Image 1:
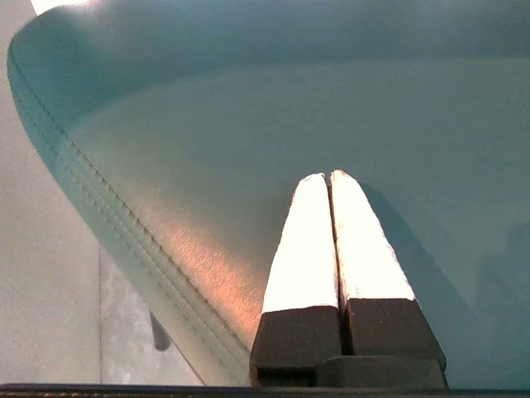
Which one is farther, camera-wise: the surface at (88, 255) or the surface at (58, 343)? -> The surface at (88, 255) sits farther back.
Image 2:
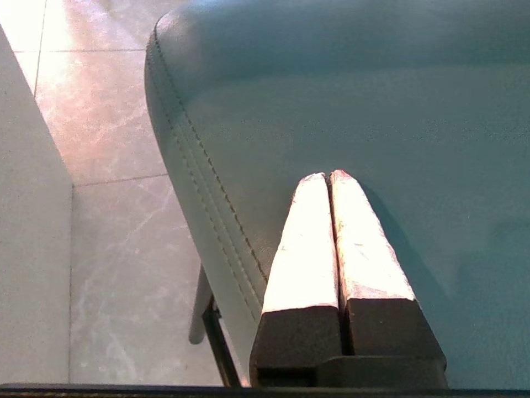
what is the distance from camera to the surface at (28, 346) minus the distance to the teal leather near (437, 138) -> The surface at (28, 346) sits 28.2 cm further back.
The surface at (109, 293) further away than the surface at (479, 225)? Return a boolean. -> true
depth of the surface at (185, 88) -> Maybe 20.0 cm.
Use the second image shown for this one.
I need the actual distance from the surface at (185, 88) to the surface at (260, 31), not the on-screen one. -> It comes to 7.1 cm.
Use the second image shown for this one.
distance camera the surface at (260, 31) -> That's 23.3 cm.
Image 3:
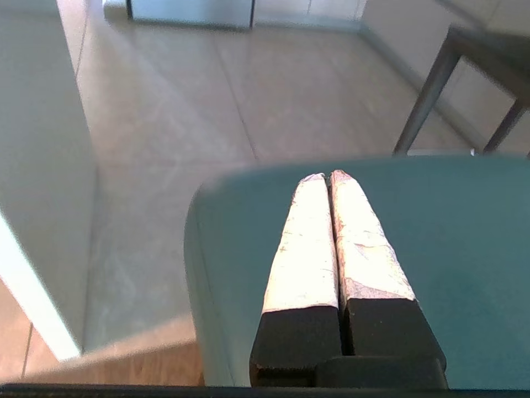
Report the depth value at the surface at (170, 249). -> Roughly 99.8 cm from the viewpoint.
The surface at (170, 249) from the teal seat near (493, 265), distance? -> Around 85.3 cm.
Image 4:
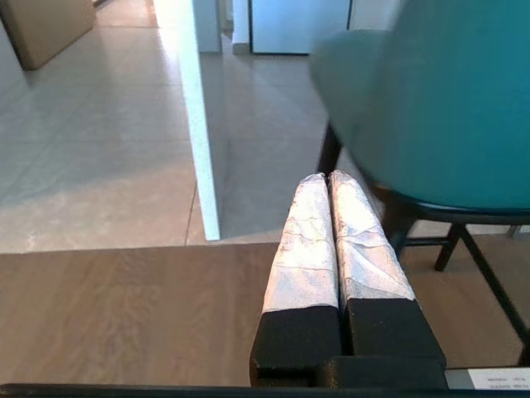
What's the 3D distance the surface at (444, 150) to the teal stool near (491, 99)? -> That's roughly 5.6 cm.
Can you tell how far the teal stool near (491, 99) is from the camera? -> I'd estimate 24.4 cm.
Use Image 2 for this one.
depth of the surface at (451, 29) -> About 25.0 cm from the camera.
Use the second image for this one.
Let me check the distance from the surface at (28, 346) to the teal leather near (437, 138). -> Approximately 52.3 cm.
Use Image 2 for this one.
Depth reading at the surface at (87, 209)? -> Somewhere near 84.9 cm.
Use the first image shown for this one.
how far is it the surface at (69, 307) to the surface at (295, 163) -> roughly 53.8 cm
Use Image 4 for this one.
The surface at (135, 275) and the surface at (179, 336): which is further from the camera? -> That's the surface at (135, 275).
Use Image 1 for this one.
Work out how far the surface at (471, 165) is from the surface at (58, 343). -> Straight line: 54.7 cm.
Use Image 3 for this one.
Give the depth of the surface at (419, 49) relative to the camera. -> Around 175.9 cm.
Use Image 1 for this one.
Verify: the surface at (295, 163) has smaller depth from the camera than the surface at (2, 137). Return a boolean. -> true
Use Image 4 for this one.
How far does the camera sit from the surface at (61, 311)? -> Estimated at 89.6 cm.
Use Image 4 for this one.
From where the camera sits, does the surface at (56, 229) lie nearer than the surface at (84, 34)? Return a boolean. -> true
